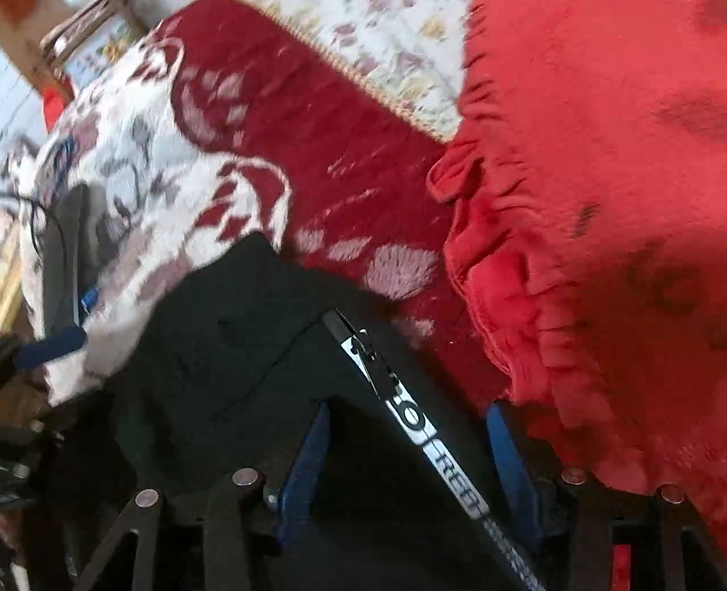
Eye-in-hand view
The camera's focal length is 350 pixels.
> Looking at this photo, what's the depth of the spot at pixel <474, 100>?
13.1 cm
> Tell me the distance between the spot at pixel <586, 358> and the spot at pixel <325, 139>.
21.4 cm
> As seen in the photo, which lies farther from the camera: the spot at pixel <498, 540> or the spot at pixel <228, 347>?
the spot at pixel <228, 347>
